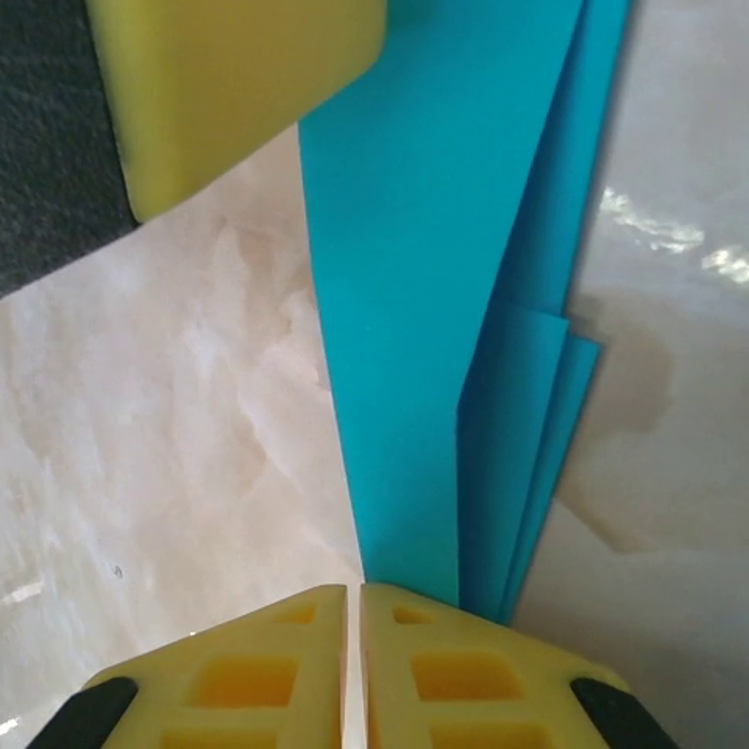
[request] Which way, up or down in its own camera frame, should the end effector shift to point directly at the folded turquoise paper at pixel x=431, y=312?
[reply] Up
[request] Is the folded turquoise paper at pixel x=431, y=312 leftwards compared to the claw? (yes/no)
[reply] No
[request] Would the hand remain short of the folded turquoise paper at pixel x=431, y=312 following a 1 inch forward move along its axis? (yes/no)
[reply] No
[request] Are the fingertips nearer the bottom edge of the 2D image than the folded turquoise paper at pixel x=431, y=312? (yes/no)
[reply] Yes
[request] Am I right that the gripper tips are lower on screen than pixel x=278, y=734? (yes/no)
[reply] No
